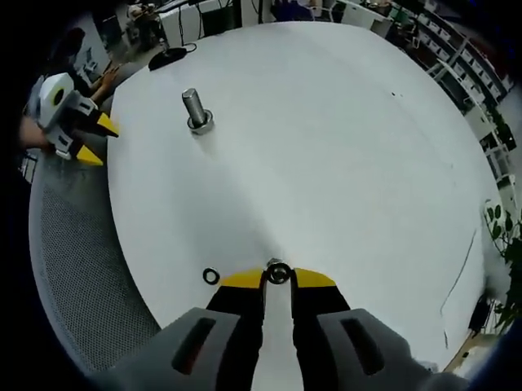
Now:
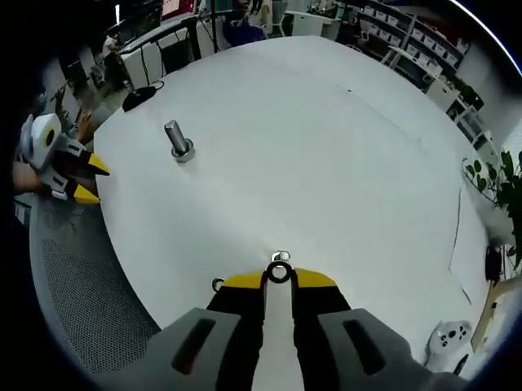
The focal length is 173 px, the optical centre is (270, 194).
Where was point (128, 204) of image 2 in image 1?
[134, 169]
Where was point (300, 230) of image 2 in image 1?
[309, 238]
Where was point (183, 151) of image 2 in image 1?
[201, 122]
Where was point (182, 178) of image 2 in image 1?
[194, 152]
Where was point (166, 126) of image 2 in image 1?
[184, 95]
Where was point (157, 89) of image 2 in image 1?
[187, 51]
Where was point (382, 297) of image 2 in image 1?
hidden
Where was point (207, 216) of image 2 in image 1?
[213, 200]
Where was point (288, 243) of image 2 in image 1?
[293, 248]
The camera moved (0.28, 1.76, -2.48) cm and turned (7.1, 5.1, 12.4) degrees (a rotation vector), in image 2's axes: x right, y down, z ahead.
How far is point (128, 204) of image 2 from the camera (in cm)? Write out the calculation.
Same point in image 1: (134, 169)
Lens distortion: too large to triangulate
Depth by eye ≈ 20.4 cm
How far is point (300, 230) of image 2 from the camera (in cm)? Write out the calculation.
Same point in image 1: (309, 238)
Lens distortion: small
With the camera's turn undone = (309, 238) rotated by (-7.1, -5.1, -12.4) degrees = (305, 252)
Disparity in y = 252 − 230 = 22 px
Pixels from centre = 252 − 194 = 58 px
Depth = (focal length × move down − pixels from centre × move ahead) ÷ disparity = (173 × 1.76 − 58 × (-2.48)) ÷ 22 = (304.48 − (-143.84)) ÷ 22 = 448.32 ÷ 22 = 20.4 cm
